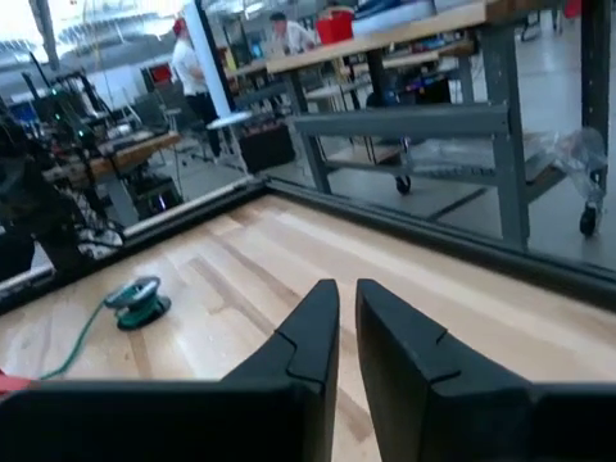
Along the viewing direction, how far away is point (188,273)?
Approx. 58.5 cm
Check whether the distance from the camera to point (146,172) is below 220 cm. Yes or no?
No
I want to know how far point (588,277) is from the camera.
Approx. 32.4 cm
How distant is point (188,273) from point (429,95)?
Approx. 310.3 cm
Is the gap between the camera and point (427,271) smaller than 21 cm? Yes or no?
No
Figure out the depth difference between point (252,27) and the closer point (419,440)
Approx. 542.3 cm
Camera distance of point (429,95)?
Approx. 325.3 cm
